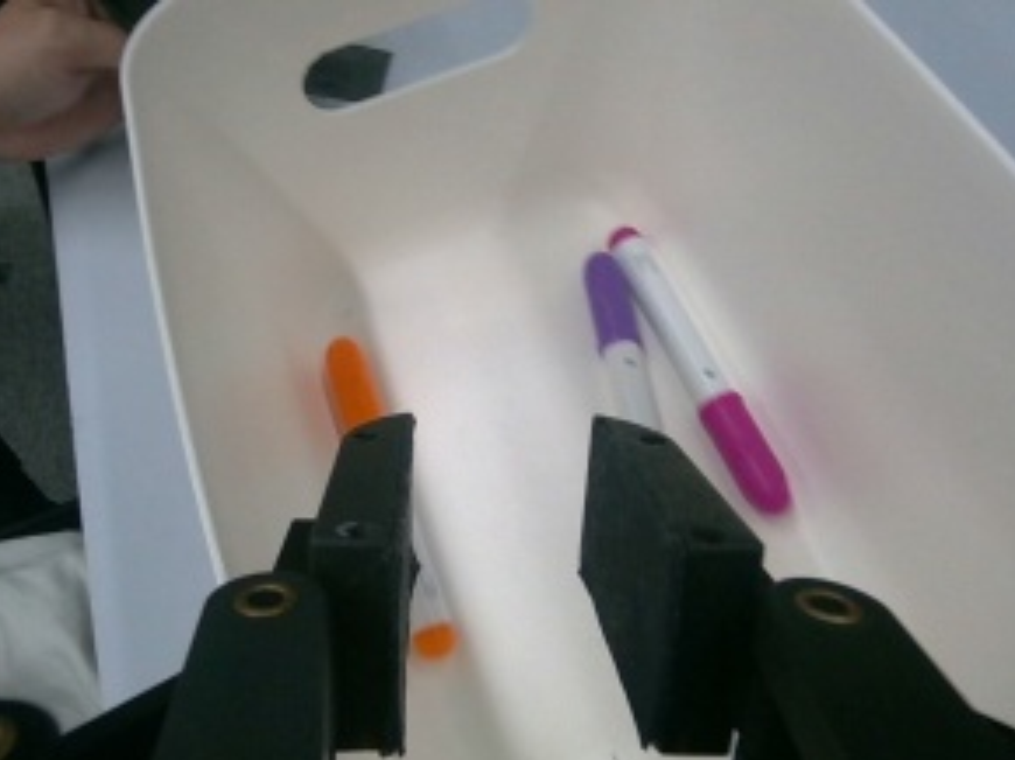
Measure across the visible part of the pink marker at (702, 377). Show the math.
Actual size ≈ 12.9 cm
Endpoints: (619, 233), (779, 509)
Apparent size = sqrt((779 - 619)^2 + (509 - 233)^2) = 319 px
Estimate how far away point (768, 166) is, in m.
0.247
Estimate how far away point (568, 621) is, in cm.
27.1
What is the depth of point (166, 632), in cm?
29.4
